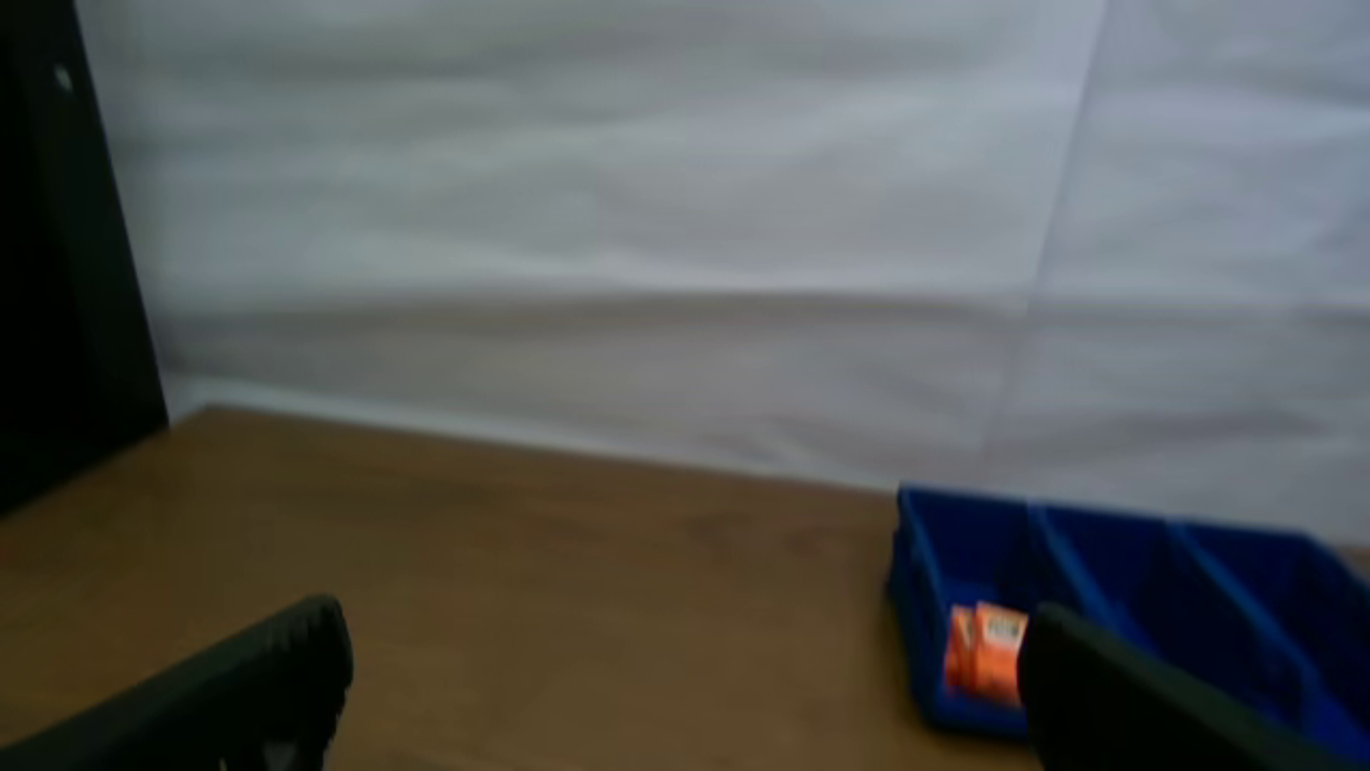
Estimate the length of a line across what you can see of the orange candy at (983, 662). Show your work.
Physical span ≈ 6.1 cm
Edge pixels: (981, 697), (988, 603)
Span in the image = √((988 - 981)² + (697 - 603)²) = 94 px
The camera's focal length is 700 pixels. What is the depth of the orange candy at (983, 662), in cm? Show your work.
Depth = focal length × physical span / span in the image = 700 × 6.1 / 94 = 45.4 cm
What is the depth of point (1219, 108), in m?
0.498
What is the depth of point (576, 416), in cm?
66.9
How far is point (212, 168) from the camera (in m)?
0.634
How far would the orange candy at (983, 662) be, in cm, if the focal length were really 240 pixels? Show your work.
Depth = focal length × physical span / span in the image = 240 × 6.1 / 94 = 15.6 cm
